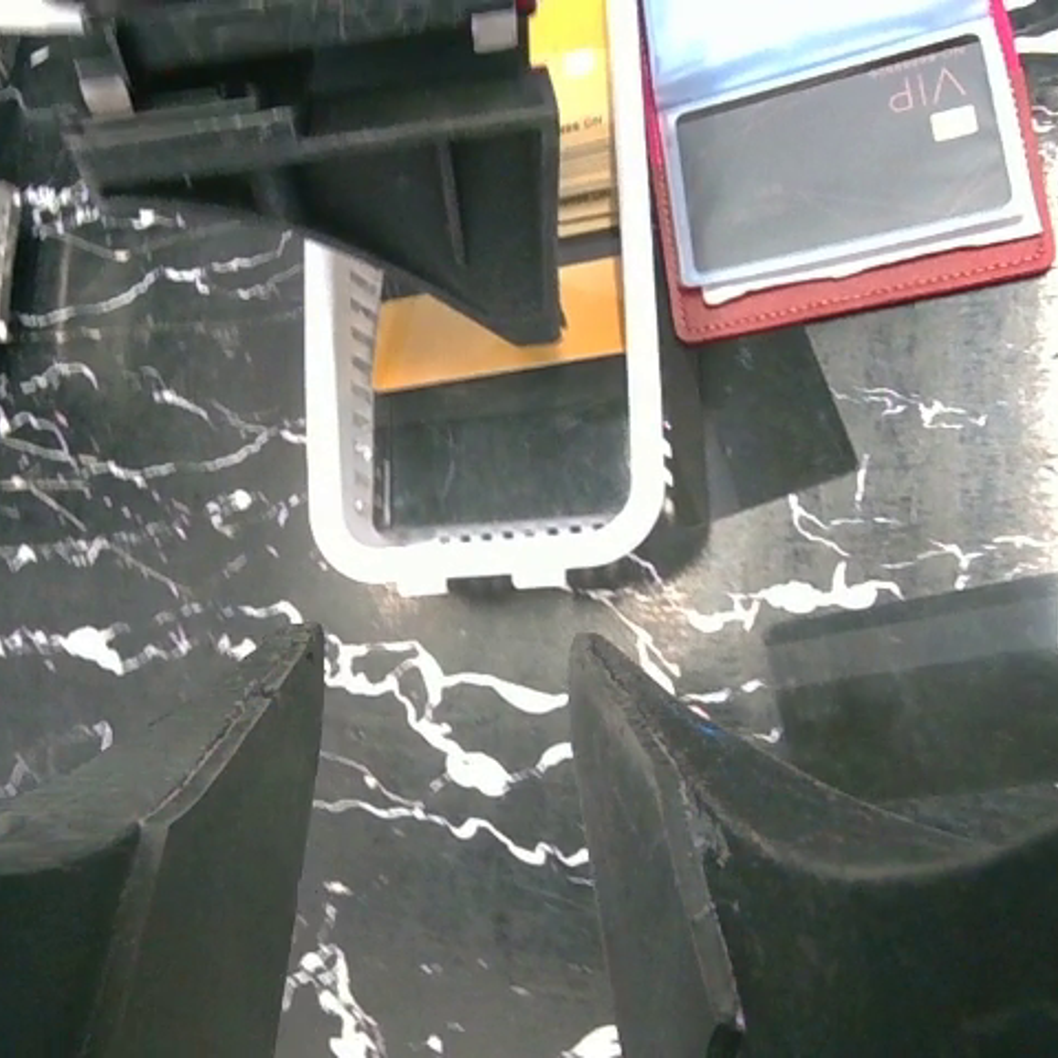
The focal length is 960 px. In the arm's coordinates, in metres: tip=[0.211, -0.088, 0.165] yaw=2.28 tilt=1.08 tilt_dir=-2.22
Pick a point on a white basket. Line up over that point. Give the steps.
White basket: at (417, 556)
Where the gripper would land: (631, 670)
Offset right in the picture ≈ -0.053 m
Offset up in the picture ≈ 0.031 m
Picture right, in the arm's axes = (cos(yaw), sin(yaw)) = (cos(2.28), sin(2.28)) = (-0.651, 0.759)
Picture up, in the arm's axes = (-sin(yaw), cos(yaw)) = (-0.759, -0.651)
Move = offset right × picture right + offset up × picture up = -0.053 × (-0.651, 0.759) + 0.031 × (-0.759, -0.651) = (0.011, -0.060) m
New position = tip + move = (0.211, -0.088) + (0.011, -0.060) = (0.222, -0.148) m
Distance to move = √(0.011² + (-0.060)²) = 0.061 m
Lined up before moving (within 0.02 m)? 0.061 ≥ 0.02, so no
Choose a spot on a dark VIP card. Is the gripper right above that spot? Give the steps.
Dark VIP card: at (840, 159)
Where the gripper would land: (631, 670)
Offset right in the picture ≈ 0.068 m
Offset up in the picture ≈ 0.146 m
Picture right, in the arm's axes = (cos(yaw), sin(yaw)) = (cos(2.28), sin(2.28)) = (-0.651, 0.759)
Picture up, in the arm's axes = (-sin(yaw), cos(yaw)) = (-0.759, -0.651)
Move = offset right × picture right + offset up × picture up = 0.068 × (-0.651, 0.759) + 0.146 × (-0.759, -0.651) = (-0.155, -0.043) m
New position = tip + move = (0.211, -0.088) + (-0.155, -0.043) = (0.056, -0.131) m
Distance to move = √((-0.155)² + (-0.043)²) = 0.161 m
Lined up (within 0.02 m)? 0.161 ≥ 0.02, so no
